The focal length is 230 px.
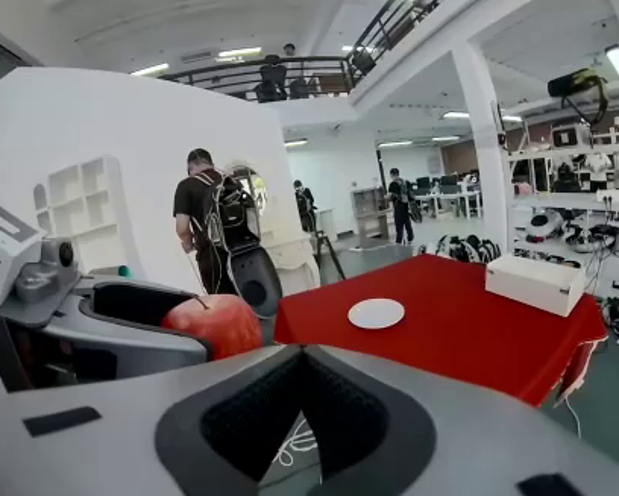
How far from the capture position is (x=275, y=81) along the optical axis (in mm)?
3502

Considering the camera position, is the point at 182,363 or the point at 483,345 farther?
the point at 483,345

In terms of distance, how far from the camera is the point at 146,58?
449.0cm

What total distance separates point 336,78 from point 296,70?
78.4 cm

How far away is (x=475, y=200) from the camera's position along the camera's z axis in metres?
5.349

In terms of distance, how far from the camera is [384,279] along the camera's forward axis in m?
0.831

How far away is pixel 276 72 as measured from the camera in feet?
11.298

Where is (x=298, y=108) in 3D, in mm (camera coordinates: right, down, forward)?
(-193, -2362, 3501)

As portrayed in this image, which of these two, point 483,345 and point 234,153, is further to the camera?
point 234,153

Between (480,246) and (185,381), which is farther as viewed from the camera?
(480,246)

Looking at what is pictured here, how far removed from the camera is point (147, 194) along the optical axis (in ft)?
6.428

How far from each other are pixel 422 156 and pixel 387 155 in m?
1.117

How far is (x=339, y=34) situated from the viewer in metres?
5.013

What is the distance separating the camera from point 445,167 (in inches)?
232.11

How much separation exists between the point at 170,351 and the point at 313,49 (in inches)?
273.77

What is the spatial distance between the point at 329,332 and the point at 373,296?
8.64 inches

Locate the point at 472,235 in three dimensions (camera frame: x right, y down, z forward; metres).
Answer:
(1.689, -0.112, 2.087)

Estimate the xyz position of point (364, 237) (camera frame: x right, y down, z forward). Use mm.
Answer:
(1235, -234, 5029)

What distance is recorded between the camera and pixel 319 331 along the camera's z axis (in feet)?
1.985

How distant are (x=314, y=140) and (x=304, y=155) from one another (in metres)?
0.439

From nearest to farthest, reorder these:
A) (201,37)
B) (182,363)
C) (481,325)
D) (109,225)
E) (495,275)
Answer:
(182,363)
(481,325)
(495,275)
(109,225)
(201,37)

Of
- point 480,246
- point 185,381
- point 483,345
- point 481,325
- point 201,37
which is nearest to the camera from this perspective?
point 185,381

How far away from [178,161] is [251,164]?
0.727 metres
